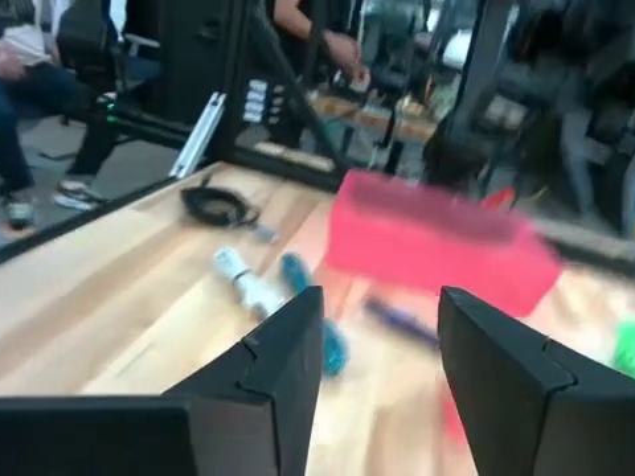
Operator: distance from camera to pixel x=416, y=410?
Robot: Roughly 310 mm from the viewpoint.
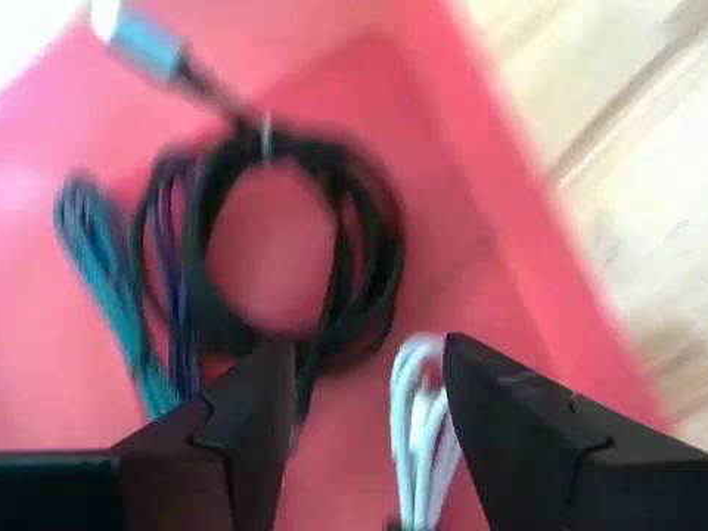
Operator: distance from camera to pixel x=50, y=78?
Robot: Roughly 214 mm from the viewpoint.
